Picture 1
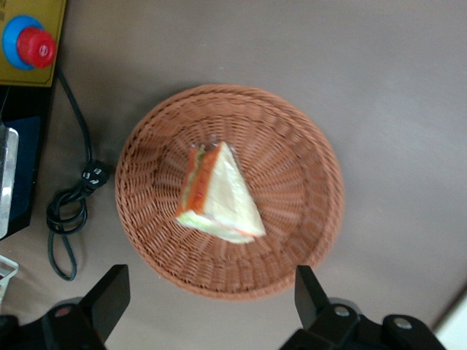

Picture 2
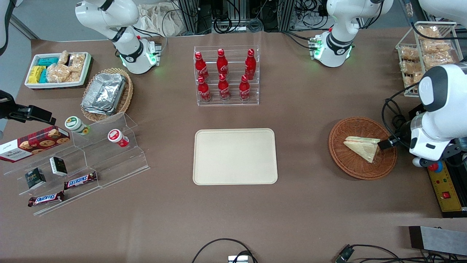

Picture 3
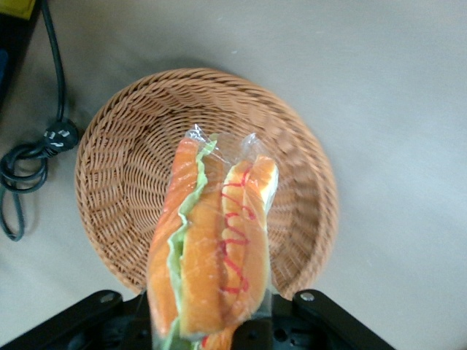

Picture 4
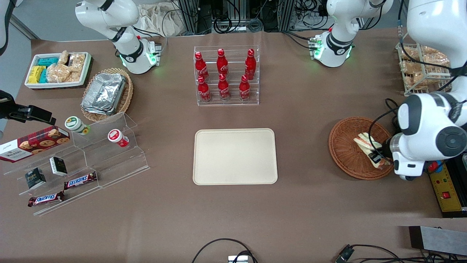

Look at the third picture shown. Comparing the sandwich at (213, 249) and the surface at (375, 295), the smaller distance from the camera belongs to the sandwich at (213, 249).
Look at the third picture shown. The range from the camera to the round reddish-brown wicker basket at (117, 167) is 34.9 cm.
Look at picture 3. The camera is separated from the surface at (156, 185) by 34.8 cm.
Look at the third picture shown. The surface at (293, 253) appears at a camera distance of 32.6 cm.
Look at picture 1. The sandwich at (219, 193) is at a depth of 31.3 cm.
